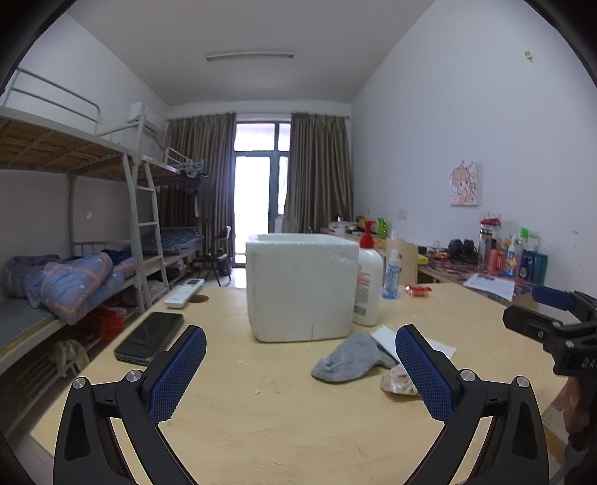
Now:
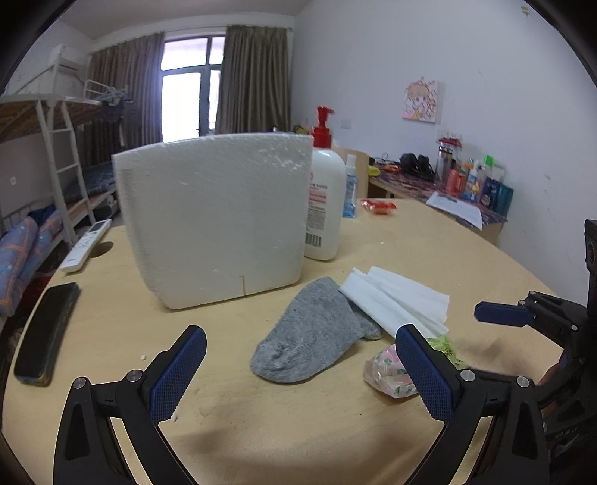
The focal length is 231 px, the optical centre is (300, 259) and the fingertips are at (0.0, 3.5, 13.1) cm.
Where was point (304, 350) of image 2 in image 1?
[344, 364]
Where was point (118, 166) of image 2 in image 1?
[248, 249]
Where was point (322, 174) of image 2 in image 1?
[367, 266]
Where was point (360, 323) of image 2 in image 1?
[381, 354]
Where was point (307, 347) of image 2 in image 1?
[347, 363]
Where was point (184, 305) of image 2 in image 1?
[271, 340]
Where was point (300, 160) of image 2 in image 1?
[351, 258]
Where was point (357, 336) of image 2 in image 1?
[377, 360]
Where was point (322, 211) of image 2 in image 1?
[366, 291]
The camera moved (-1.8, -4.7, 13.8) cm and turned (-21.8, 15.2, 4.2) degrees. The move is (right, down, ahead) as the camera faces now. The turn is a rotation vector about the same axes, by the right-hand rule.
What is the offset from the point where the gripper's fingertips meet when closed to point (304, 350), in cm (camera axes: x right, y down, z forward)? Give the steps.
Same point in image 1: (344, 364)
Lens distortion: too large to triangulate
Estimated depth: about 16.7 cm
Right of the camera: about 0.3 cm
Down from the camera: about 6.9 cm
From the fingertips = (right, down, depth) - fingertips = (0.3, 6.9, 16.7) - (0.0, 3.5, 13.1) = (0.3, 3.4, 3.6) cm
Between the fingers? no
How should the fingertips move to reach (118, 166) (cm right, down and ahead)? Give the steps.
Same point in image 1: (248, 249)
Lens distortion: too large to triangulate
Estimated depth: about 12.2 cm
Right of the camera: about -13.7 cm
Down from the camera: about -7.1 cm
From the fingertips = (right, down, depth) - fingertips = (-13.7, -7.1, 12.2) - (0.0, 3.5, 13.1) = (-13.7, -10.6, -0.9) cm
Between the fingers? no
